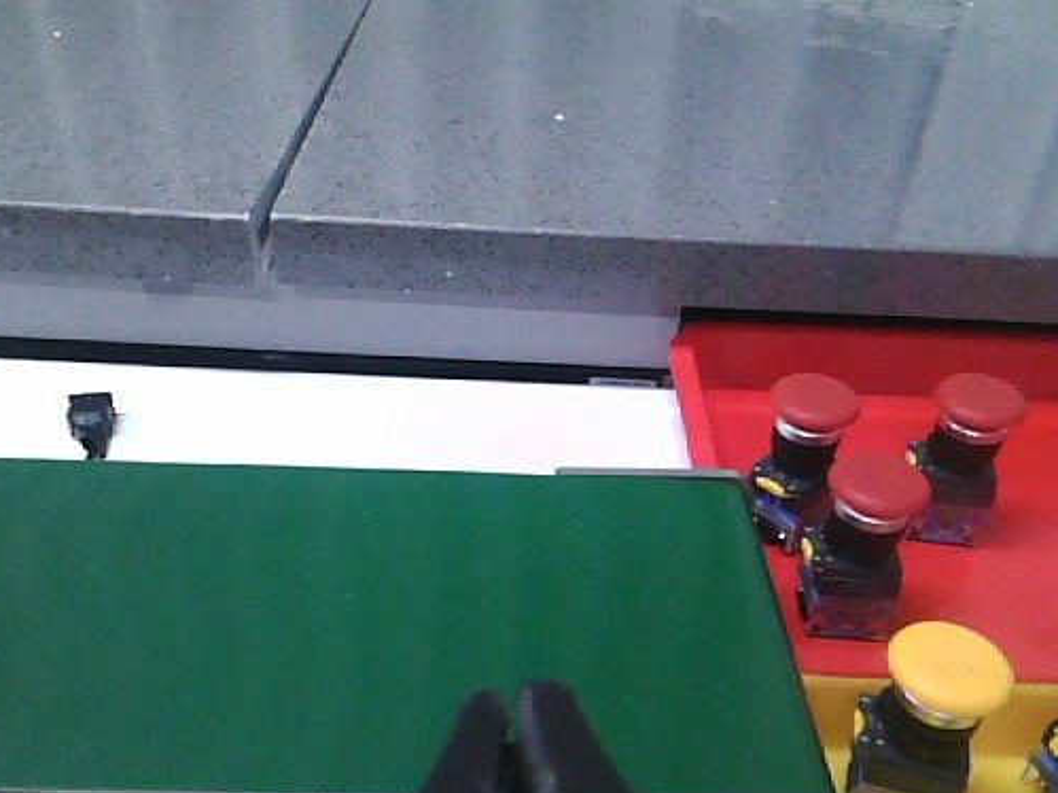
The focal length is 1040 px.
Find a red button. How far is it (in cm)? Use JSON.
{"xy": [819, 403], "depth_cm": 44.6}
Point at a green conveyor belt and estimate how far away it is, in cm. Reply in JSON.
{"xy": [60, 626], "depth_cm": 34.1}
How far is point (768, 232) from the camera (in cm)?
53.7
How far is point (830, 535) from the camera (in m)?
0.421
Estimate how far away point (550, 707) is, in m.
0.106
